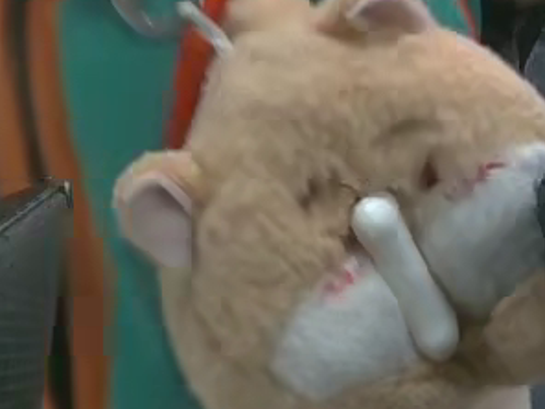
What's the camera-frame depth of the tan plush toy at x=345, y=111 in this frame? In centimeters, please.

11.3cm

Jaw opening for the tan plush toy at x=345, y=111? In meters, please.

0.071m

